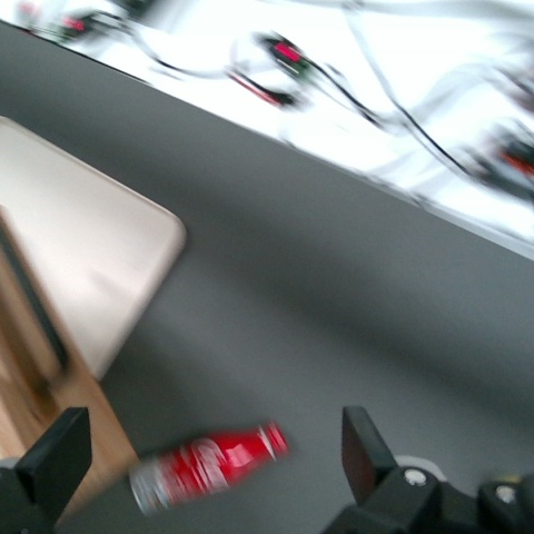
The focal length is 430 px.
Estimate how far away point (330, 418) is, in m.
0.532
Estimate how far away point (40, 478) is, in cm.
10.6
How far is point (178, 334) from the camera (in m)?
0.574
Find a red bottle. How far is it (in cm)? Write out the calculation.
Location: (209, 464)
Opposite edges: (132, 490), (285, 439)
Apparent size = sqrt((285 - 132)^2 + (490 - 439)^2) = 161 px
Real size: about 19.7 cm
Depth = focal length * real size / apparent size = 430 * 19.7 / 161 = 52.6 cm
